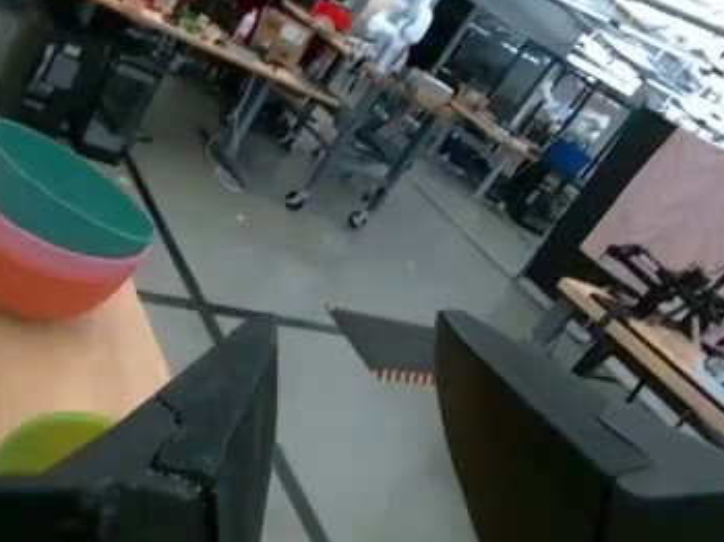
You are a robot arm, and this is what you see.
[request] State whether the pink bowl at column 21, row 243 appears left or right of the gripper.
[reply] Left
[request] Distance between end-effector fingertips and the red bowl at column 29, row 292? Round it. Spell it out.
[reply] Forty centimetres
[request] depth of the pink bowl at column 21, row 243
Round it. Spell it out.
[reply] Forty-four centimetres
